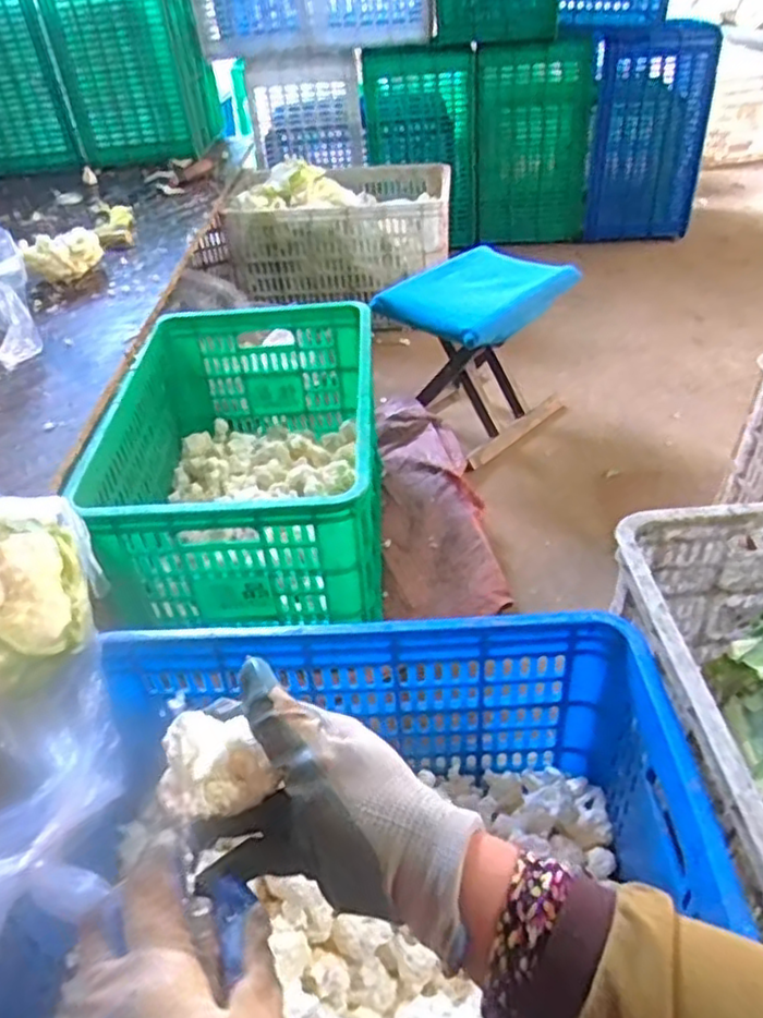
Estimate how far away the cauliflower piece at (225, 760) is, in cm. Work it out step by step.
Edges: (157, 784), (278, 784)
True span ≈ 6.0 cm
Apparent span = 278 - 157 = 121 px
Focal length ≈ 750 px
Distance = focal length · true span / apparent span = 750 · 6.0 / 121 = 37.2 cm
